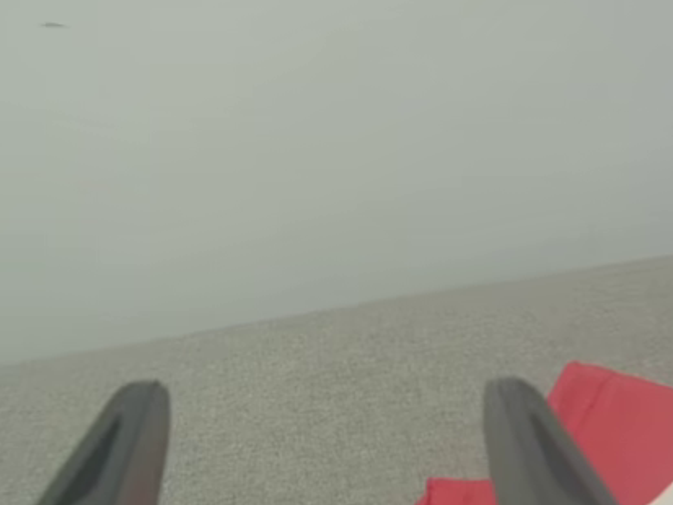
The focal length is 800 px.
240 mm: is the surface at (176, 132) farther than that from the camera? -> yes
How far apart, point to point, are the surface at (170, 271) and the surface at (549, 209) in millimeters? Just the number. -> 290
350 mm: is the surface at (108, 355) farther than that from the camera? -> yes
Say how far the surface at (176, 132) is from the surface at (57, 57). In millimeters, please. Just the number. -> 88
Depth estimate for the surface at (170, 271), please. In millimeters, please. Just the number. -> 597
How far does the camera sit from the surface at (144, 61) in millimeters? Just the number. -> 545
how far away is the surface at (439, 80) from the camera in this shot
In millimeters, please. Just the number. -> 568
